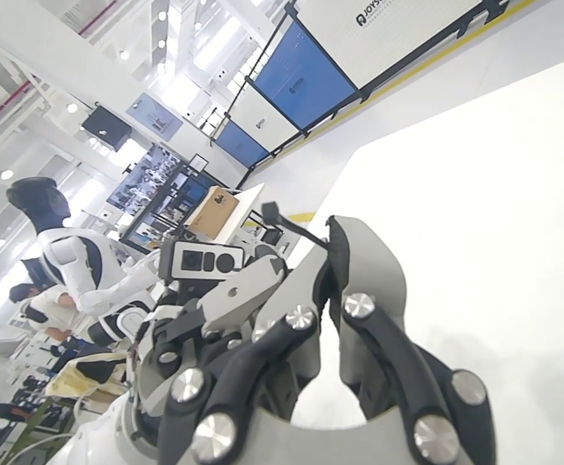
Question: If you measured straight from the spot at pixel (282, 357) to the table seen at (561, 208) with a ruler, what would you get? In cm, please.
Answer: 29.5 cm

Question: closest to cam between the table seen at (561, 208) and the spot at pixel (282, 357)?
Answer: The spot at pixel (282, 357)

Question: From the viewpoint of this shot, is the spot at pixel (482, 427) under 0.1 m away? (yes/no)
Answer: Yes

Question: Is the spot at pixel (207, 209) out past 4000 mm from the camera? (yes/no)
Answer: No

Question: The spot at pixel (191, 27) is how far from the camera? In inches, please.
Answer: 197.6 in

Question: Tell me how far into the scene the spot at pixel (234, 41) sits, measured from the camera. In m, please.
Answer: 5.101 m

